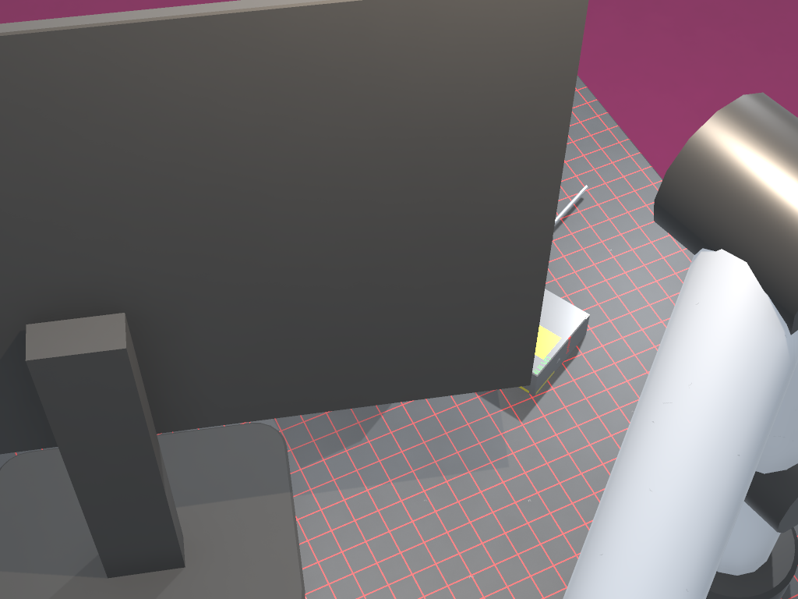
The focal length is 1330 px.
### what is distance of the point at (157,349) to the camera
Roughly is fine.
0.79 metres.

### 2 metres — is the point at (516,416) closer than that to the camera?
Yes.

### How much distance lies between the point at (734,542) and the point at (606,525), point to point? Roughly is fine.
0.34 metres.

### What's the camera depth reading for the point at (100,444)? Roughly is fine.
0.81 metres.

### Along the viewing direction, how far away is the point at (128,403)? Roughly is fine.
0.78 metres.

